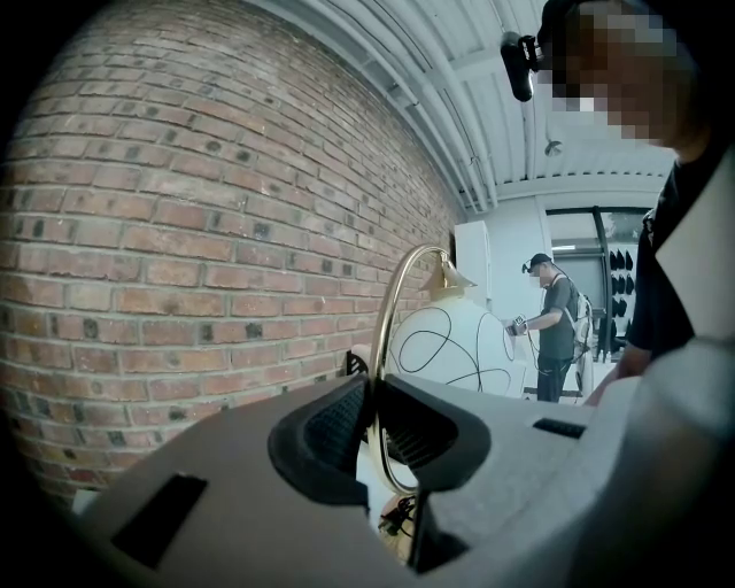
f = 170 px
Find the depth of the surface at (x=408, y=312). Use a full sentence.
The depth at the surface at (x=408, y=312) is 85.4 centimetres.
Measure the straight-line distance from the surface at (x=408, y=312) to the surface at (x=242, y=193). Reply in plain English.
Straight-line distance, the surface at (x=408, y=312) to the surface at (x=242, y=193): 79.9 centimetres.
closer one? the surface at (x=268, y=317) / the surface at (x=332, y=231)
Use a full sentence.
Out of the surface at (x=268, y=317) and the surface at (x=332, y=231), closest to the camera is the surface at (x=268, y=317).
